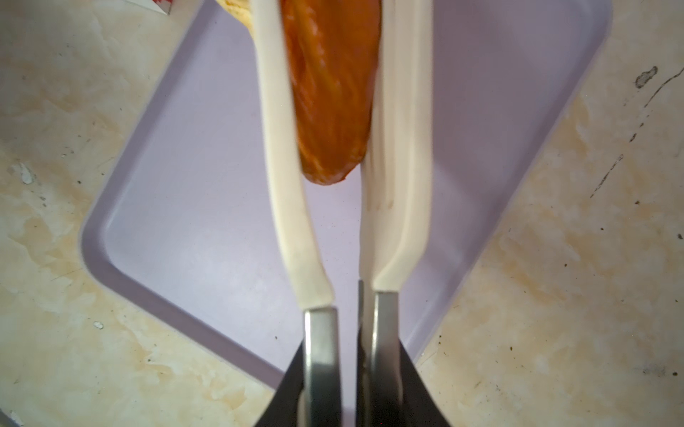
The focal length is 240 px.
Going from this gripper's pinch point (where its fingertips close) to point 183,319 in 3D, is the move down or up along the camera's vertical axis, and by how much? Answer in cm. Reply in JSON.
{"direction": "down", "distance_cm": 3.3}

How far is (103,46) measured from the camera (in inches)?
7.30

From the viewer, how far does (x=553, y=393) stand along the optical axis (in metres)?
0.205

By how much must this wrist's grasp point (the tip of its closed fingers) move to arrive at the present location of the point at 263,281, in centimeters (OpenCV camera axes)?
(-6.6, 0.5, 9.8)

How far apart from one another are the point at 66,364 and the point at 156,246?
0.120 m

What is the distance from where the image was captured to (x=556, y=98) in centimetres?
18.8

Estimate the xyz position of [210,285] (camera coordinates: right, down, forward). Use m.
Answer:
(-0.109, 0.058, 0.192)

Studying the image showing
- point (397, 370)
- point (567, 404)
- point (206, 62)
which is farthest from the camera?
point (567, 404)

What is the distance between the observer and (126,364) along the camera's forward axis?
0.197 meters

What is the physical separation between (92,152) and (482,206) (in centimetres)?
31.1

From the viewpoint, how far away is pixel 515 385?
20.4 centimetres

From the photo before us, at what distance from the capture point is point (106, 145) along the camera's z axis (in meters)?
0.189

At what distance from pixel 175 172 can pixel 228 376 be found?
162mm

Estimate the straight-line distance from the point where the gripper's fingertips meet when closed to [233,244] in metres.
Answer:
0.133

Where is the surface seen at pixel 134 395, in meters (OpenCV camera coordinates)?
(-0.176, 0.145, 0.198)

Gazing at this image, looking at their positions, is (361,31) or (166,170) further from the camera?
(166,170)

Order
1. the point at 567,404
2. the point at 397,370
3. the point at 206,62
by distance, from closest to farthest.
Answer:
the point at 397,370 → the point at 206,62 → the point at 567,404

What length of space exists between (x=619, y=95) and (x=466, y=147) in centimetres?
13.4

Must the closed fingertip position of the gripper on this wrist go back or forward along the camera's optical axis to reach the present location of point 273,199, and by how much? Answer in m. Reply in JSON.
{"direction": "back", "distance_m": 0.042}

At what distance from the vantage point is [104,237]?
189 millimetres

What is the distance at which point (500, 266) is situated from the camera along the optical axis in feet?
0.652

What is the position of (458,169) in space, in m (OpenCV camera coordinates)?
(0.088, -0.028, 0.190)

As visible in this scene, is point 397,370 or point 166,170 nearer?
point 397,370

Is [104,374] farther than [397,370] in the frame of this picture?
Yes

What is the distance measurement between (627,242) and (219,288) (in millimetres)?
340

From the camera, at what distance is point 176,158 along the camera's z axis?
188 millimetres

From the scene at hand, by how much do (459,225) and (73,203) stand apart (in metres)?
0.308
